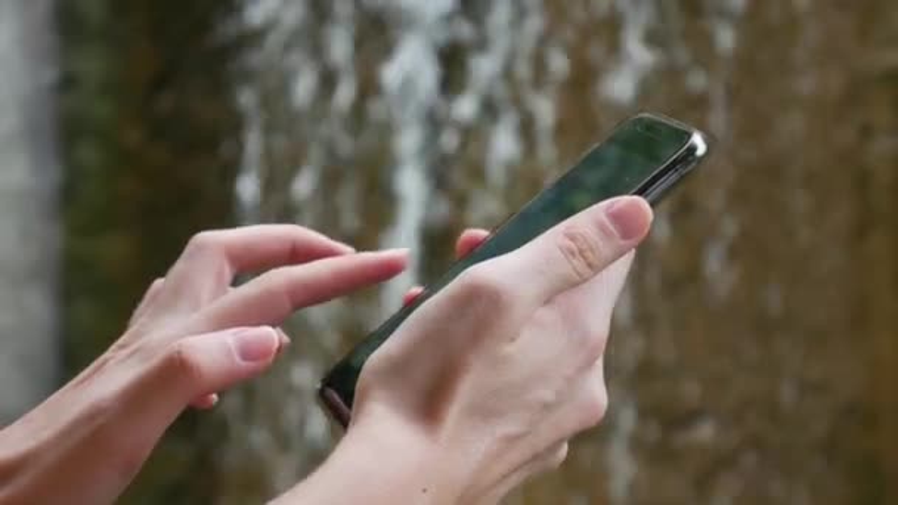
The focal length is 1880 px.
Prompt: Which one is closer to the lens, the spot at [161, 301] or the spot at [460, 344], in this image? Answer in a sentence.
Response: The nearer one is the spot at [460, 344].

Prompt: As seen in the photo, which lies farther from the camera: the spot at [507, 393] or the smartphone at [575, 191]? Answer in a sentence.
Response: The farther one is the smartphone at [575, 191].

Prompt: What's the distance from my viewpoint to the spot at [307, 247]? Tell me briefly.
Response: Around 25.7 inches.

